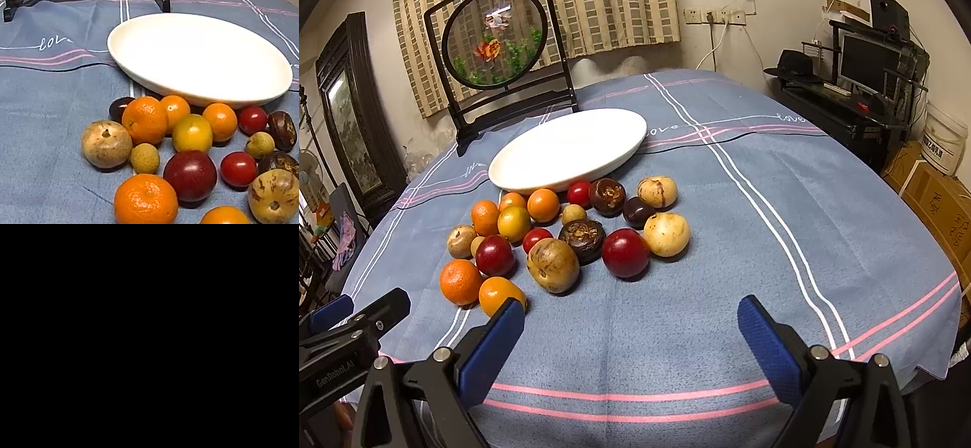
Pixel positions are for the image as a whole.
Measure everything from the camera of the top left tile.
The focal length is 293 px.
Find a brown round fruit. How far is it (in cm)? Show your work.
Pixel: (107, 144)
Endpoints: (81, 145), (132, 145)
Apparent size = 132 - 81 = 51 px
Physical size ≈ 4.4 cm
Distance = focal length * physical size / apparent size = 293 * 4.4 / 51 = 25.3 cm
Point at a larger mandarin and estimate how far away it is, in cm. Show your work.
Pixel: (146, 206)
Endpoints: (113, 206), (178, 206)
Apparent size = 178 - 113 = 65 px
Physical size ≈ 4.5 cm
Distance = focal length * physical size / apparent size = 293 * 4.5 / 65 = 20.3 cm
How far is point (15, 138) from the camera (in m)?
0.28
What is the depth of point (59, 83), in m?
0.35
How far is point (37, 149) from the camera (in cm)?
27.2
